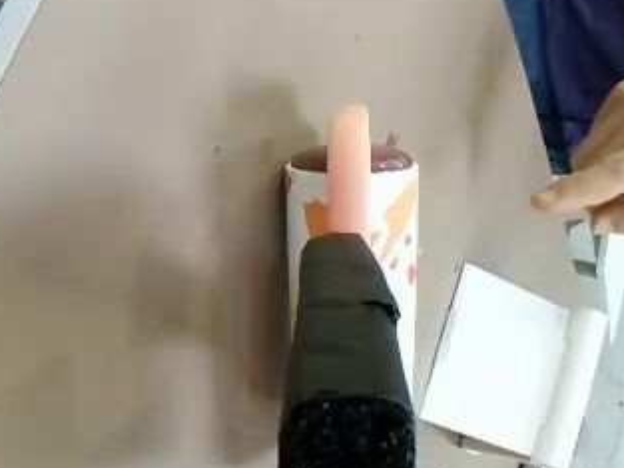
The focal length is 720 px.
1. how far behind pixel column 379, row 132, depth-wise, is pixel column 601, row 263 in cm? Answer in JSON.
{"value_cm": 91.3}
2. how far behind pixel column 375, row 437, depth-wise, is pixel column 479, row 321 in cm? Answer in JSON.
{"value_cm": 35.2}
3. how far behind pixel column 50, row 343, depth-wise, is pixel column 174, row 259 in cm? Answer in JSON.
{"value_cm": 3.8}
4. Tell me how far into the scene pixel column 150, row 94 sits, measured from the camera. Use cm. Answer in JSON.
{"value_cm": 19.1}
5. What is the distance between pixel column 150, row 94 and pixel column 174, row 259, measured point to point in cm? Answer in JSON.
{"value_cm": 5.0}
